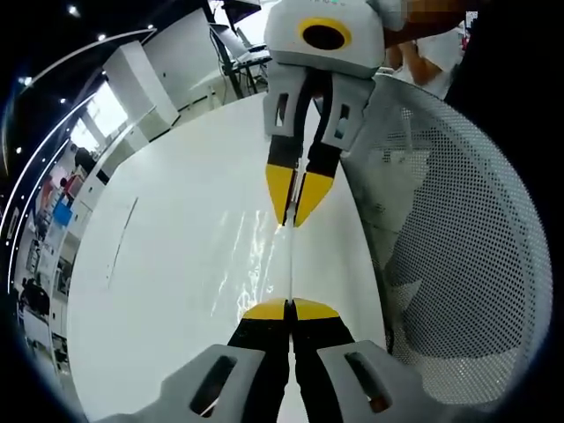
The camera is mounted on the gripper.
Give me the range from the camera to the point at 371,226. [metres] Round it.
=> 0.25 m
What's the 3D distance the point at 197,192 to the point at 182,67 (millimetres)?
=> 4547 mm
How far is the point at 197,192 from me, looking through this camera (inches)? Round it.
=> 14 in
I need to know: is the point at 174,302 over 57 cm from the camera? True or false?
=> false
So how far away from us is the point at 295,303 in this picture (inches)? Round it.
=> 4 in
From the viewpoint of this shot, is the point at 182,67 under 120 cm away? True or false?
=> false
